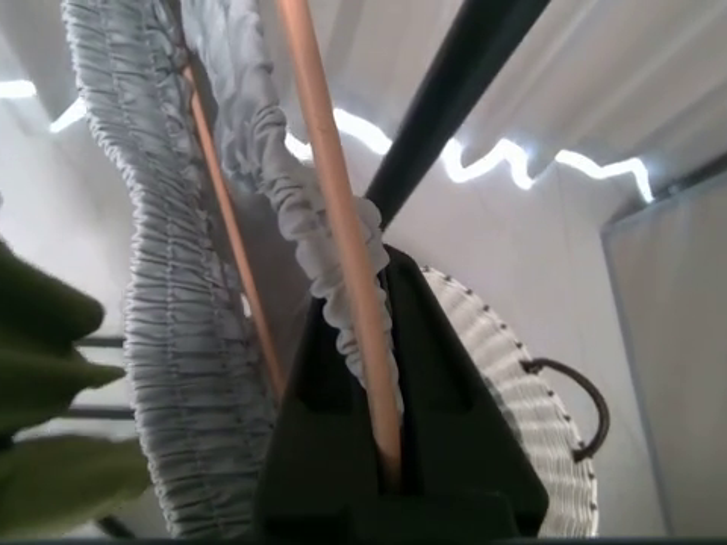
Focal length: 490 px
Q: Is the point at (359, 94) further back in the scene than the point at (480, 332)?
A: yes
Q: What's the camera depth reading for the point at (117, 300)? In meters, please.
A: 1.00 metres
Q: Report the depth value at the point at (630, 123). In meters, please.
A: 1.33 metres
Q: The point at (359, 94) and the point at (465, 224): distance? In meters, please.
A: 0.45 metres
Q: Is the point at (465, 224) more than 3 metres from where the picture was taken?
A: no
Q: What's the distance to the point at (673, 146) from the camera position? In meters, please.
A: 1.37 metres
